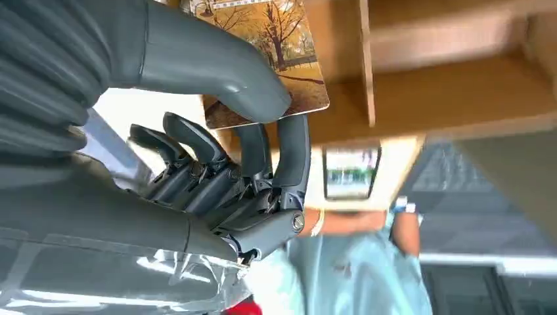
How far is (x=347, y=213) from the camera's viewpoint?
587mm

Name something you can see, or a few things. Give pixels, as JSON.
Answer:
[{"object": "brown cardboard organizer tray", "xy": [454, 86]}]
